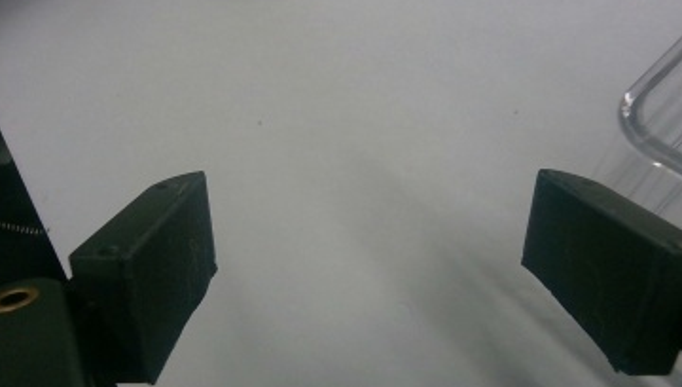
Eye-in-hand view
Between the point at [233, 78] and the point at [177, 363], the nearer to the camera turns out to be the point at [177, 363].
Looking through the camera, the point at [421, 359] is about 13.3 centimeters away.
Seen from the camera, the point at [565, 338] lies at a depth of 12.5 centimeters.
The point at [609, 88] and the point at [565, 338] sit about 9.6 centimeters from each other.
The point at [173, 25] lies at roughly 24.6 centimeters from the camera.
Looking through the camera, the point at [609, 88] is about 15.6 centimeters away.
